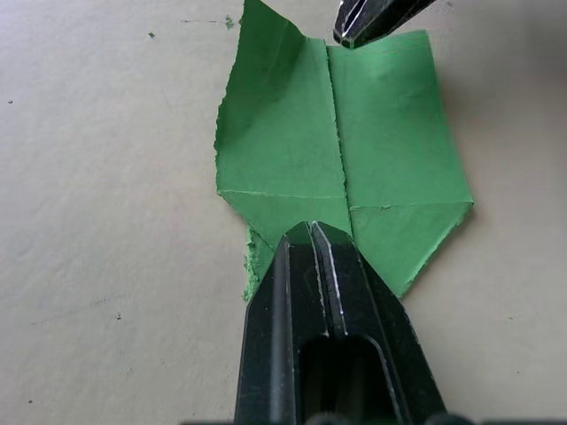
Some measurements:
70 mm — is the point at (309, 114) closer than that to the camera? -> Nope.
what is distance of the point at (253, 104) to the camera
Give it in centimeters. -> It's roughly 12.1 cm from the lens.
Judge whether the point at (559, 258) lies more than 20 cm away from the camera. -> Nope.
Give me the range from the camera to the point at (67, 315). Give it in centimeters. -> That's 8.9 cm.
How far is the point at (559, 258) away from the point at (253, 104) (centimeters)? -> They're about 11.3 cm apart.
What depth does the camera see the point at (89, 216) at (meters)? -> The point at (89, 216) sits about 0.101 m away.
